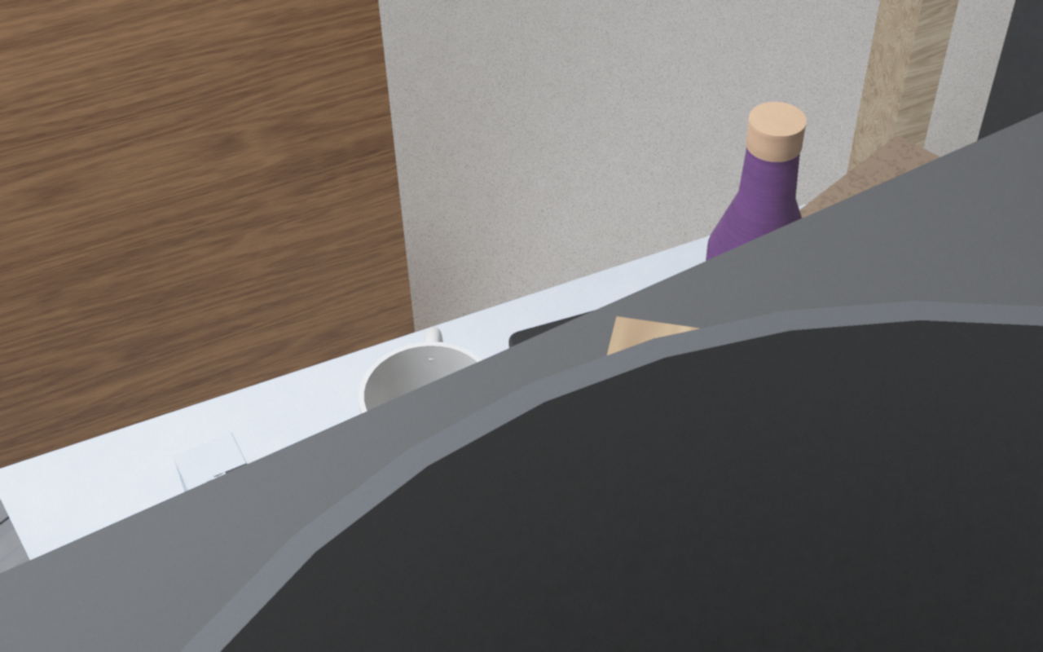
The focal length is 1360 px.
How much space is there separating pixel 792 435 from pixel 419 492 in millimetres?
48

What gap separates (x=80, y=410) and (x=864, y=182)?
1030mm

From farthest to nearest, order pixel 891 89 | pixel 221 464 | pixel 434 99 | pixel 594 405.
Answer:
pixel 434 99
pixel 891 89
pixel 221 464
pixel 594 405

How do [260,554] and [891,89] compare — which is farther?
[891,89]

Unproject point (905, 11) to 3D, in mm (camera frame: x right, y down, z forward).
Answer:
(506, -415, 1788)

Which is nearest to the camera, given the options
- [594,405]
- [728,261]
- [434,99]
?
[594,405]

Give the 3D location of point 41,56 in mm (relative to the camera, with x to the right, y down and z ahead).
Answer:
(-450, -252, 1272)

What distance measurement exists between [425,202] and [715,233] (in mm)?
1548

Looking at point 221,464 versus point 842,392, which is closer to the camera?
point 842,392

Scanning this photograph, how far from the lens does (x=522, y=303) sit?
0.95 metres

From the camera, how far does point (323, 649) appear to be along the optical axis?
5.39 inches

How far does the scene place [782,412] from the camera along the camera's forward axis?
156 millimetres

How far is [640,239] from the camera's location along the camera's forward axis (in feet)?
7.27

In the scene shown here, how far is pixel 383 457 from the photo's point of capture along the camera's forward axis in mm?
258

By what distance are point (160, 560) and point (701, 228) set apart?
2.03 m

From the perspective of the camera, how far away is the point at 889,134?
6.269 feet

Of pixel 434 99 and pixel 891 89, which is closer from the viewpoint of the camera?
pixel 891 89

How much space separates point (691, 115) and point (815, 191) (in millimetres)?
289

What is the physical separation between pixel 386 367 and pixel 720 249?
209 millimetres

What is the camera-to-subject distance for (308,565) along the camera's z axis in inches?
5.03

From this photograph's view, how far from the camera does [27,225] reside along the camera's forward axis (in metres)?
1.39

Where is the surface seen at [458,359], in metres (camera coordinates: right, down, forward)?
(-0.038, 0.020, 0.816)

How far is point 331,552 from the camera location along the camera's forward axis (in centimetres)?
13.0
